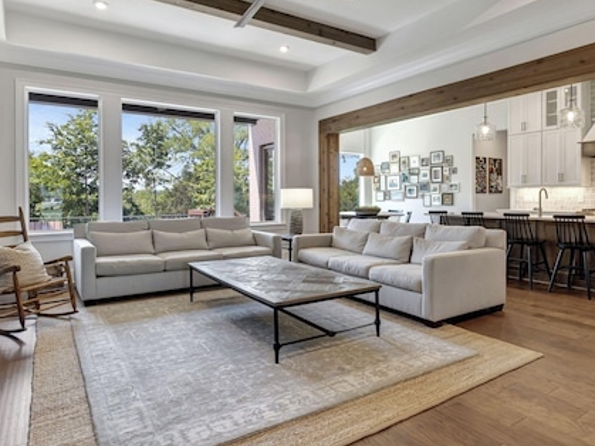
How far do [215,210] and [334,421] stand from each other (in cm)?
477

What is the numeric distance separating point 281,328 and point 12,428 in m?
1.85

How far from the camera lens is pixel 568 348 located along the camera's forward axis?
123 inches

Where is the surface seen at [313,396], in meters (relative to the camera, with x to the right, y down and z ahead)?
(0.09, 0.95, 2.41)

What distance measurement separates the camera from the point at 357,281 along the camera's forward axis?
11.3ft

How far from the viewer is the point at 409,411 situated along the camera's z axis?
7.45 ft

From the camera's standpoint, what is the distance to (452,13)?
4.25 metres

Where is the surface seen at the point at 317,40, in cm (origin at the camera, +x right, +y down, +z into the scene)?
(24, -219, 497)

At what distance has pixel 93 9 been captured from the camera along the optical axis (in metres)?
4.50

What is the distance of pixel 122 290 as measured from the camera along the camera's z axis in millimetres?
4587

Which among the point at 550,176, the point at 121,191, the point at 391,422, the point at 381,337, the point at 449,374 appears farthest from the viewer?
the point at 550,176

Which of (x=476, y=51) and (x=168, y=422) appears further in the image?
(x=476, y=51)

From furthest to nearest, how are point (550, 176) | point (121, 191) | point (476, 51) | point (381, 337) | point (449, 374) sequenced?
point (550, 176), point (121, 191), point (476, 51), point (381, 337), point (449, 374)

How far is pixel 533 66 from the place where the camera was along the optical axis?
4034mm

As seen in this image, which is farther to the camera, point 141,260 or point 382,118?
point 382,118

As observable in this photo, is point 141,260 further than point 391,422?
Yes

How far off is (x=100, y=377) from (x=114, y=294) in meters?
1.94

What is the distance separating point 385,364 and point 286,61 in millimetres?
4831

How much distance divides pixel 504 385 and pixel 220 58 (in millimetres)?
5143

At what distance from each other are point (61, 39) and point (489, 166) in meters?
7.54

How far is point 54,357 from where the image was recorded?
3.12 metres

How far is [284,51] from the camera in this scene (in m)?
5.79

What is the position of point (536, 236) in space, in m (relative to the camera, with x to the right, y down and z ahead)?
(3.18, 0.17, 5.58)
